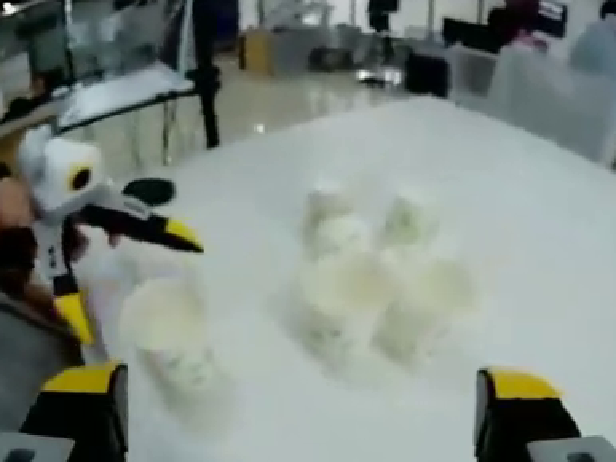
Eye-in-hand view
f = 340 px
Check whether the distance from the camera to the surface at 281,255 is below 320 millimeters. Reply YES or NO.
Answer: NO.
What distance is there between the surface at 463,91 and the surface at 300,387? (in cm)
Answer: That's roughly 216.7 centimeters.
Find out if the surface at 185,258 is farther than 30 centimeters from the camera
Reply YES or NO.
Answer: YES.
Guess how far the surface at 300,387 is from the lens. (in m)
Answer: Somewhere near 0.270 meters.
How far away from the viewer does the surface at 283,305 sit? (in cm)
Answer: About 34.9 centimeters.
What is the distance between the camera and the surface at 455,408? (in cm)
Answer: 24.6 centimeters.
